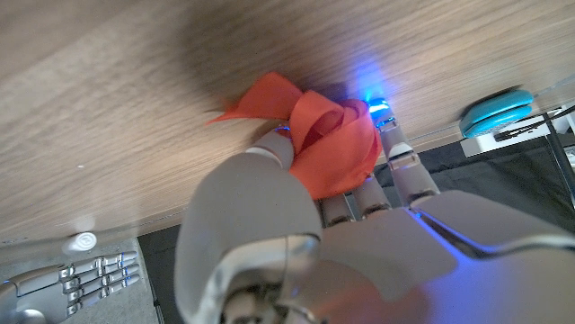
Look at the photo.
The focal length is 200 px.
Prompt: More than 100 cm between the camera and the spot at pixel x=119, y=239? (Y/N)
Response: N

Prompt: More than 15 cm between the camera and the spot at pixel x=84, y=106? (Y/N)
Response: N

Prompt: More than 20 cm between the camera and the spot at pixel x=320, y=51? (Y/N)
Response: N

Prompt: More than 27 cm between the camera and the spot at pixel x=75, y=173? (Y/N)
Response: N

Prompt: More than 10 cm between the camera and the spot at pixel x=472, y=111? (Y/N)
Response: Y

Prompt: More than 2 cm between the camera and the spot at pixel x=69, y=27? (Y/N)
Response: Y

